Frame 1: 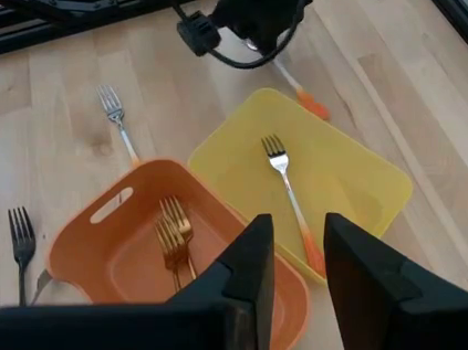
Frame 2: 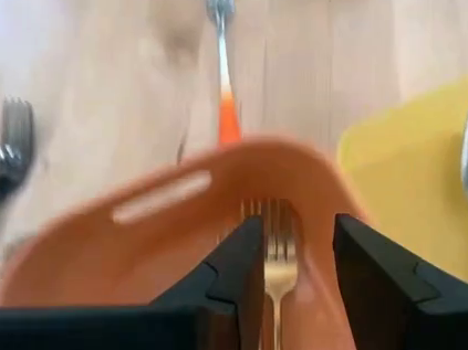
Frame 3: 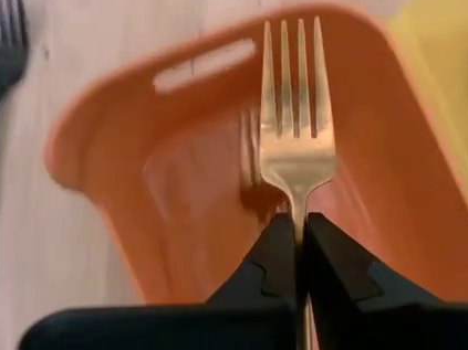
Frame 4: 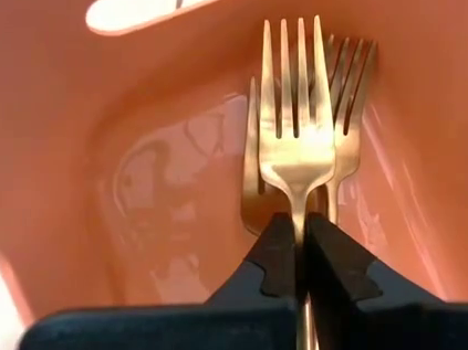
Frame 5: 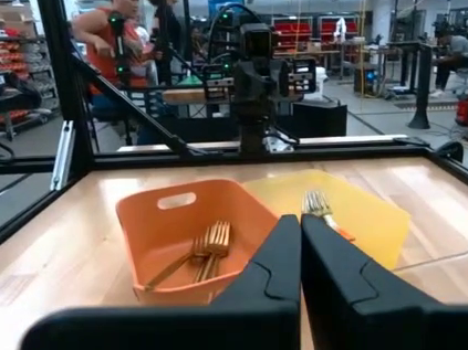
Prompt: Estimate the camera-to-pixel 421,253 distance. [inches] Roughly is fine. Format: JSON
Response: {"answer_in": 16}

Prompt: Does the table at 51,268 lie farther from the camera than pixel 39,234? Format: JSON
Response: {"answer": false}

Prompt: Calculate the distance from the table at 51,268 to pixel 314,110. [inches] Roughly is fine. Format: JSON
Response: {"answer_in": 71}

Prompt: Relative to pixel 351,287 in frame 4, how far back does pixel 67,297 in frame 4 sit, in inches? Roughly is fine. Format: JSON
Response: {"answer_in": 2}

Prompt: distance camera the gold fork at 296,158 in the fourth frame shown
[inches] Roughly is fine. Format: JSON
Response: {"answer_in": 4}

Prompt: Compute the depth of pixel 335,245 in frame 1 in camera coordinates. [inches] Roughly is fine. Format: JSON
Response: {"answer_in": 3}

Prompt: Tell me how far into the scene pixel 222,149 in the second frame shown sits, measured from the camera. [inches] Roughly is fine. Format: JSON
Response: {"answer_in": 6}

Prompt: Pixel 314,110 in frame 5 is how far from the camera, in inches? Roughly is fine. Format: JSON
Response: {"answer_in": 80}

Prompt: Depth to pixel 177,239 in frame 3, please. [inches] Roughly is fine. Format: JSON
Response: {"answer_in": 8}

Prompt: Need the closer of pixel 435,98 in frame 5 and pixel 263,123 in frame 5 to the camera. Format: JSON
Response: {"answer": "pixel 263,123 in frame 5"}

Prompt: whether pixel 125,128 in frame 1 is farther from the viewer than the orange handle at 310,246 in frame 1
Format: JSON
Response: {"answer": true}

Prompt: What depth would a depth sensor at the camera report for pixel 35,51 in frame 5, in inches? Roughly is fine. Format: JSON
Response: {"answer_in": 171}

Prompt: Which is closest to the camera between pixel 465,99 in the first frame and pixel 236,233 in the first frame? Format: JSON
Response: {"answer": "pixel 236,233 in the first frame"}

